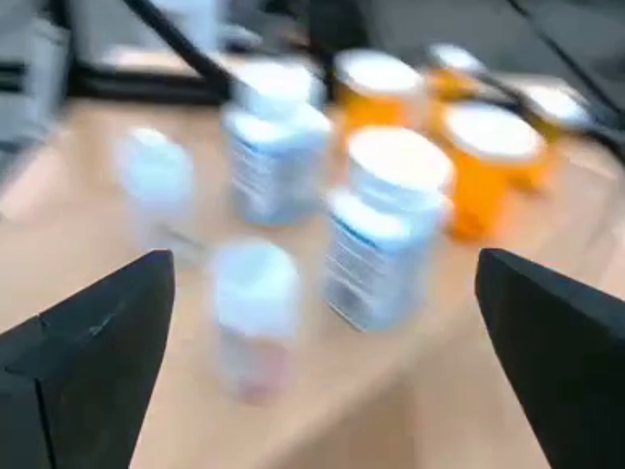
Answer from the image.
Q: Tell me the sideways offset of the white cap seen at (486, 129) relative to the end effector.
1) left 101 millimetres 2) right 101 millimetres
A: 2)
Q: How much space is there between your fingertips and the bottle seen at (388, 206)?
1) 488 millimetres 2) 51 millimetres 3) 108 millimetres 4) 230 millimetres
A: 3)
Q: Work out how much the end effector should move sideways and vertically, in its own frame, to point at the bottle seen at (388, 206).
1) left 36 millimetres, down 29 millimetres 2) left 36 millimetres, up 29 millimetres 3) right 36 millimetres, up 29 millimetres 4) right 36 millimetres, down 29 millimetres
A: 4)
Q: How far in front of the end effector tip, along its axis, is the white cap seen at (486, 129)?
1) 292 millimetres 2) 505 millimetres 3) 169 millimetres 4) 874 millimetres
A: 3)
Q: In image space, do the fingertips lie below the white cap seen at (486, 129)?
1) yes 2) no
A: 1)
